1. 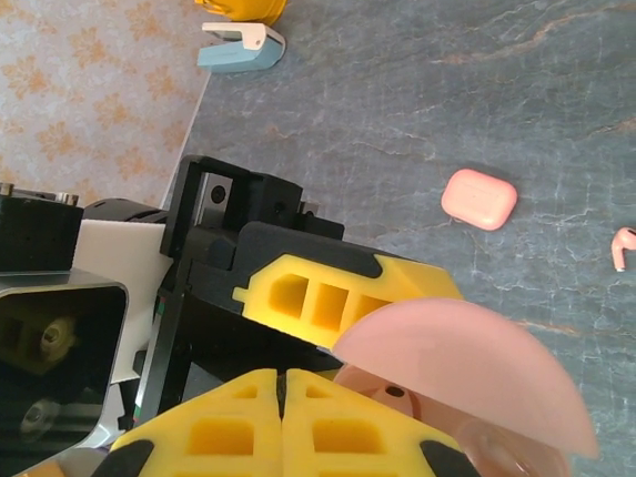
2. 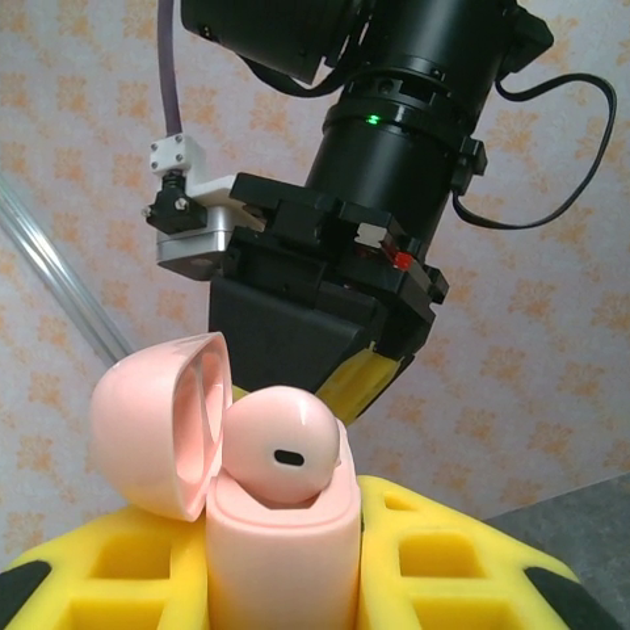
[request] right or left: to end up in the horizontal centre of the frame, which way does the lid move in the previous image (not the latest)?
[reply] left
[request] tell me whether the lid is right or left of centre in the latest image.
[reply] left
